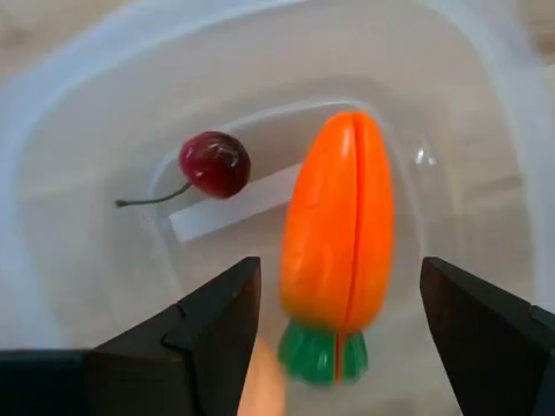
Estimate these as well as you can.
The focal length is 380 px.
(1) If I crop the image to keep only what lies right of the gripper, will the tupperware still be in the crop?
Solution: no
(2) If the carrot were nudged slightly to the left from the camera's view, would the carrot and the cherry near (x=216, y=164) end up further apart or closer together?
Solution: closer together
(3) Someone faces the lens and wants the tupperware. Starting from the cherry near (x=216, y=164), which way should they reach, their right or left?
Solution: right
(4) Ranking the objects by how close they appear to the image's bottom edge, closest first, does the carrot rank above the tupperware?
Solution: yes
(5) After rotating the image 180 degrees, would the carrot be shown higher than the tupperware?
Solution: yes
